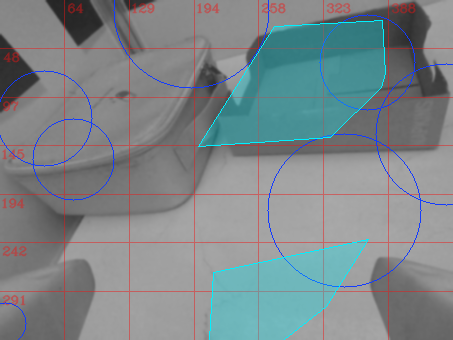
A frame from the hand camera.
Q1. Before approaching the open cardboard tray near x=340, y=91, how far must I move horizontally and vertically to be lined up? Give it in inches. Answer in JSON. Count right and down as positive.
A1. {"right_in": 5.6, "down_in": -0.3}

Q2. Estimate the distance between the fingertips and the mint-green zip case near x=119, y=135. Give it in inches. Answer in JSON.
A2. {"value_in": 9.0}

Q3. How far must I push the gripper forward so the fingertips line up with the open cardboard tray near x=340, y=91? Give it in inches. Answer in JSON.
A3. {"value_in": 11.5}

